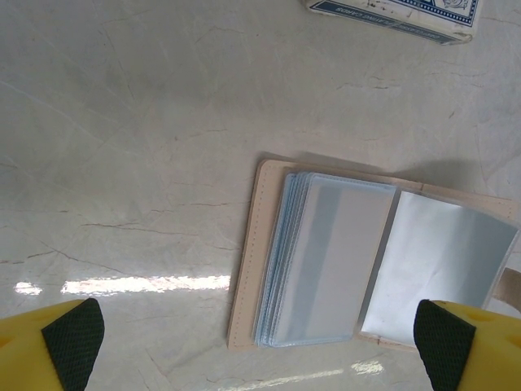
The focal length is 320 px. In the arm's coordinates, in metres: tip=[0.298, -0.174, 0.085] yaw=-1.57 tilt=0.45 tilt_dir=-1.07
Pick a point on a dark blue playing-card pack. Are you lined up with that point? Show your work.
Dark blue playing-card pack: at (399, 12)
Spot straight below the gripper: (202, 239)
Offset right in the image ≈ 0.086 m
Offset up in the image ≈ 0.101 m
Image right, in the arm's axes = (cos(yaw), sin(yaw)) = (cos(-1.57), sin(-1.57)) = (0.001, -1.000)
Image up, in the arm's axes = (-sin(yaw), cos(yaw)) = (1.000, 0.001)
Move = offset right × image right + offset up × image up = 0.086 × (0.001, -1.000) + 0.101 × (1.000, 0.001) = (0.101, -0.086) m
Goal = tip + move = (0.298, -0.174) + (0.101, -0.086) = (0.399, -0.260) m
Distance to move = √(0.101² + (-0.086)²) = 0.133 m
Lined up (within 0.02 m)? 0.133 ≥ 0.02, so no
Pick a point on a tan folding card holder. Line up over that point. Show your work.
Tan folding card holder: at (321, 261)
Spot straight below the gripper: (202, 239)
Offset right in the image ≈ 0.061 m
Offset up in the image ≈ -0.018 m
Image right, in the arm's axes = (cos(yaw), sin(yaw)) = (cos(-1.57), sin(-1.57)) = (0.001, -1.000)
Image up, in the arm's axes = (-sin(yaw), cos(yaw)) = (1.000, 0.001)
Move = offset right × image right + offset up × image up = 0.061 × (0.001, -1.000) + (-0.018) × (1.000, 0.001) = (-0.018, -0.061) m
Goal = tip + move = (0.298, -0.174) + (-0.018, -0.061) = (0.280, -0.235) m
Distance to move = √((-0.018)² + (-0.061)²) = 0.064 m
Lined up before the move (within 0.02 m)? 0.064 ≥ 0.02, so no
